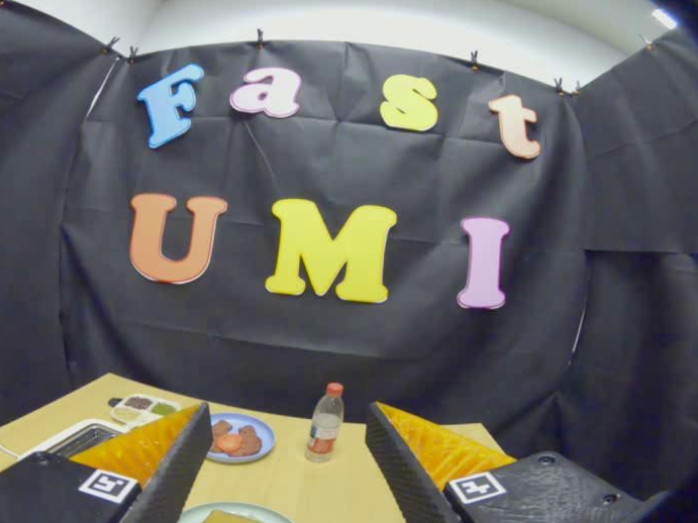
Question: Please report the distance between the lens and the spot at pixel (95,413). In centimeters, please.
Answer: That's 51.7 centimeters.

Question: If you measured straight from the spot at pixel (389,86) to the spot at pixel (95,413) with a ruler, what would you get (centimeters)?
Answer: It's about 139.3 centimeters.

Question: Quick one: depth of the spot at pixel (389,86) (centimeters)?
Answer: 93.1 centimeters, roughly.

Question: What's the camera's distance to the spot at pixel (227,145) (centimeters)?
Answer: Approximately 90.4 centimeters.

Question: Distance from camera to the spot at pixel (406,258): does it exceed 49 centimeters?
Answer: Yes

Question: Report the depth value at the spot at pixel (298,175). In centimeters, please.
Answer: Close to 92.2 centimeters.

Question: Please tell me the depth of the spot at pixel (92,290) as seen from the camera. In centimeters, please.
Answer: The spot at pixel (92,290) sits about 79.0 centimeters away.

